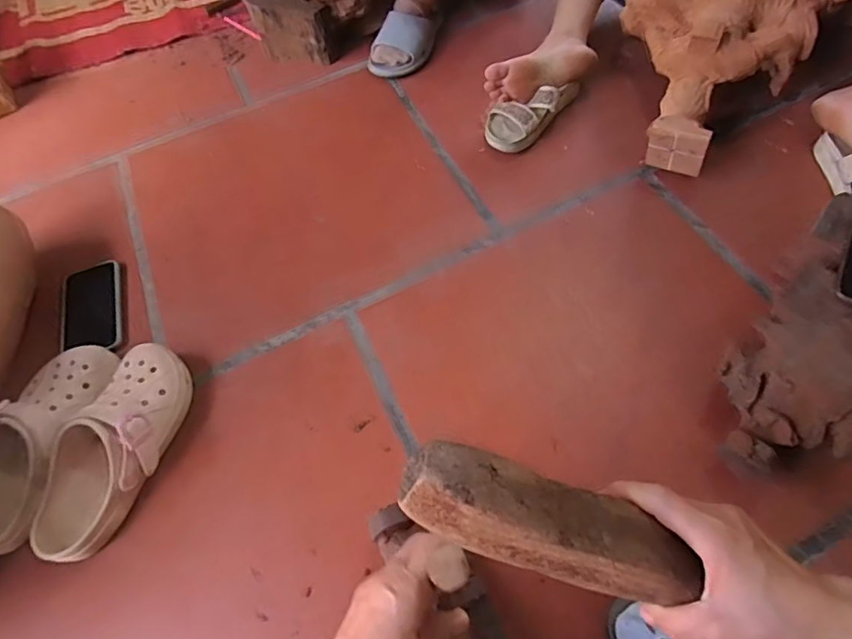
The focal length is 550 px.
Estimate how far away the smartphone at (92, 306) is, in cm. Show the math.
Edge pixels: (113, 260), (113, 352)
True span across the view ≈ 13.6 cm
Apparent span = 352 − 260 = 92 px
Depth = focal length × true span / apparent span = 550 × 13.6 / 92 = 81.3 cm
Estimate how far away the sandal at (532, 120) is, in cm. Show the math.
Edge pixels: (483, 126), (578, 91)
True span across the view ≈ 17.5 cm
Apparent span = √((578 − 483)² + (126 − 91)²) = 101 px
Depth = focal length × true span / apparent span = 550 × 17.5 / 101 = 95.3 cm
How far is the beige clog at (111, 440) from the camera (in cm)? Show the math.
Edge pixels: (170, 349), (41, 559)
True span across the view ≈ 29.5 cm
Apparent span = √((170 − 41)² + (559 − 349)²) = 246 px
Depth = focal length × true span / apparent span = 550 × 29.5 / 246 = 66.0 cm
